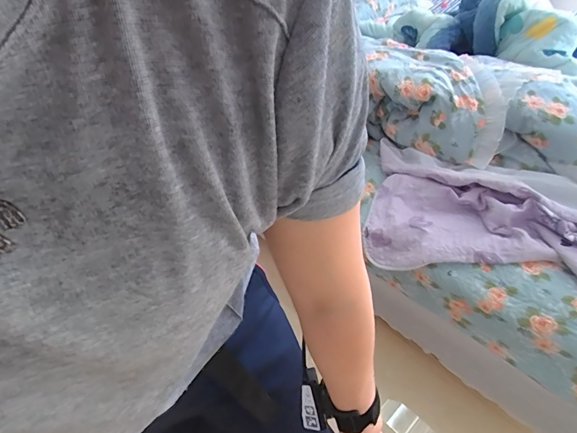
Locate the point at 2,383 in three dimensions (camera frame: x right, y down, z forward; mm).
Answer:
(-145, 85, 200)

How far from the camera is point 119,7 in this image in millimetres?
147

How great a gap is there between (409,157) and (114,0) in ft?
3.351

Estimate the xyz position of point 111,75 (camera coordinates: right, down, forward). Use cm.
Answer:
(-7.2, -5.8, 16.1)

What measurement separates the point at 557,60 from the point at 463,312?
814mm

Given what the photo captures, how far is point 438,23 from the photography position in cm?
141.8

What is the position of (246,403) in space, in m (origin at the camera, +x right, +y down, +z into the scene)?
(-0.053, 0.243, 0.492)

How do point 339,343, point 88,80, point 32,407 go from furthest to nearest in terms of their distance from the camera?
point 339,343 → point 32,407 → point 88,80

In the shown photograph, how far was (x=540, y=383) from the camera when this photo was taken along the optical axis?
31.37 inches

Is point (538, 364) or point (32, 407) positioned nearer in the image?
point (32, 407)

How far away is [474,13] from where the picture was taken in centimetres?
131.9

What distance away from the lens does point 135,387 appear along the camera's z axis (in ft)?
0.880

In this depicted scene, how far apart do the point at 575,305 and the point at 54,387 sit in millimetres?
881

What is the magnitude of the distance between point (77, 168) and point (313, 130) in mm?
110

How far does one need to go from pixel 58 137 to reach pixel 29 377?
0.130 meters

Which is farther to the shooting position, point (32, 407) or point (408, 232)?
point (408, 232)

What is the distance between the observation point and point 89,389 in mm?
238

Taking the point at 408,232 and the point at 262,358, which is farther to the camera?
the point at 408,232

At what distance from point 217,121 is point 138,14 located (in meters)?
0.051

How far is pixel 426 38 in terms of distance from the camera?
1.450 m

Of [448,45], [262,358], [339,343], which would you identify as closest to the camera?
[339,343]

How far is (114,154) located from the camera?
17.7cm

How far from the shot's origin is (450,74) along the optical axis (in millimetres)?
1026
